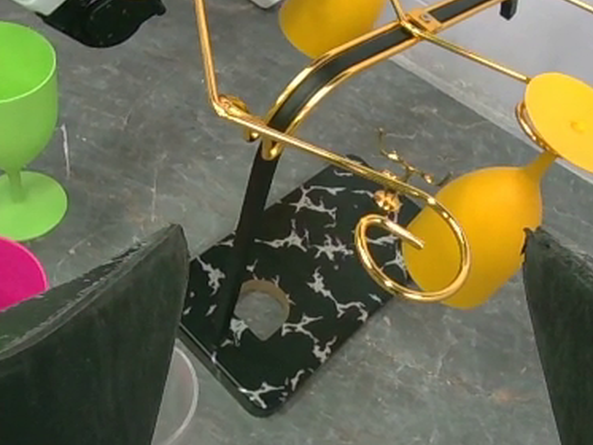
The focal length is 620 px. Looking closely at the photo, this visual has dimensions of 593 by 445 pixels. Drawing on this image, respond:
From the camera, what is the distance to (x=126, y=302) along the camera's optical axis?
4.47 inches

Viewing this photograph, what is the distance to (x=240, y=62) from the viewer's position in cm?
73.3

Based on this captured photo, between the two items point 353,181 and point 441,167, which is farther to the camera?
point 441,167

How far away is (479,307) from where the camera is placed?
1.952ft

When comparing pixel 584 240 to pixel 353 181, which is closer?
pixel 353 181

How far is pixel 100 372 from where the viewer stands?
10.4cm

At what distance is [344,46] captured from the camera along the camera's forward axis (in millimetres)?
331

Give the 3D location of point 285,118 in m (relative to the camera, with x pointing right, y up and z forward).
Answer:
(-0.005, 0.054, 0.319)

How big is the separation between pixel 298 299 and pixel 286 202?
104 millimetres

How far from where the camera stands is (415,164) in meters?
0.692

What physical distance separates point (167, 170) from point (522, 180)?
1.167 ft

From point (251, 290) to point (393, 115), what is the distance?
12.09 inches

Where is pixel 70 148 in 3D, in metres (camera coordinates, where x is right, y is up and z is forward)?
(-0.214, 0.072, 0.612)

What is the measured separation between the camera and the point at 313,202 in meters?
0.607

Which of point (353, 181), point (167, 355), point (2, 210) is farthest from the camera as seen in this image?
point (353, 181)

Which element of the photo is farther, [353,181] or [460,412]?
[353,181]

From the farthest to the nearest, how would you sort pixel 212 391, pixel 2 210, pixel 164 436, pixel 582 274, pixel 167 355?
pixel 2 210, pixel 212 391, pixel 164 436, pixel 167 355, pixel 582 274

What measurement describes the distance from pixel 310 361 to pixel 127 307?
41.1cm

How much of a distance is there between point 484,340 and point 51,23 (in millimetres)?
447

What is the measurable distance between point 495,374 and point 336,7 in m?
0.353

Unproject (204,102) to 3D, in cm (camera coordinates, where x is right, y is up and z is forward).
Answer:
(-9.9, 13.2, 68.3)

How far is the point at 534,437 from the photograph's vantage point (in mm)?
528

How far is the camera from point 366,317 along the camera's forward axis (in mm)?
546
